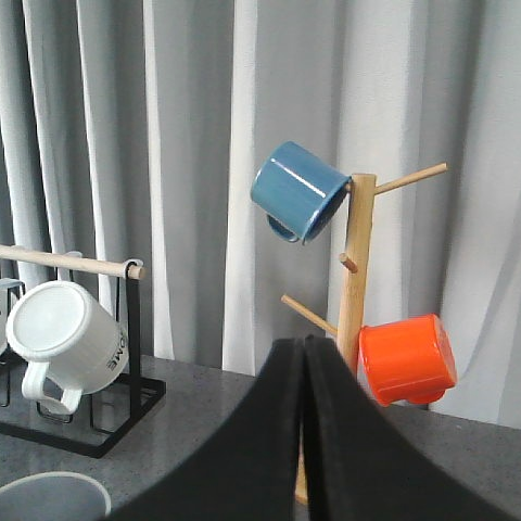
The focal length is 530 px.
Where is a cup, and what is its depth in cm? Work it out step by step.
Pixel: (299, 190)
Edges: (258, 171), (330, 216)
Size in the image = sqrt((330 - 258)^2 + (216 - 171)^2) = 85 px
True size ≈ 7.6 cm
Depth = focal length * true size / size in the image = 530 * 7.6 / 85 = 47.4 cm
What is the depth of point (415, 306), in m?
0.629
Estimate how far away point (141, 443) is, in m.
0.553
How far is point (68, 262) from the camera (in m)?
0.561
